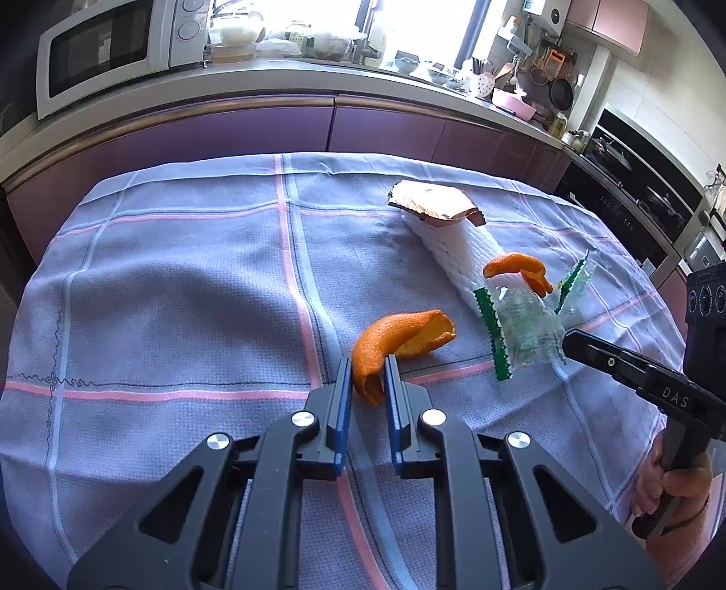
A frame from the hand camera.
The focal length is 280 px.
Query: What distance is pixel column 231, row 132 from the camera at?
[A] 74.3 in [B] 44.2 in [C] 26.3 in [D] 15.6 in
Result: D
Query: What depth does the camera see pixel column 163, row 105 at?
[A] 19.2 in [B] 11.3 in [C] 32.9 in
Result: B
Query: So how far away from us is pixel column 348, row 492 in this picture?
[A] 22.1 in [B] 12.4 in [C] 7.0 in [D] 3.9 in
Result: D
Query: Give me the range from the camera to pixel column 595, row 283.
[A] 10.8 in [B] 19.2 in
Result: A
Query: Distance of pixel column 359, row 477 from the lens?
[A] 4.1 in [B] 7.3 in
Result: A
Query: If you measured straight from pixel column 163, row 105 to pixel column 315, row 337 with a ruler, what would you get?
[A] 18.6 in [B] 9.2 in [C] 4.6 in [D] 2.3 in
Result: A
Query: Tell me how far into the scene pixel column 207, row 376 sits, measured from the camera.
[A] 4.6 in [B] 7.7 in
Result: A
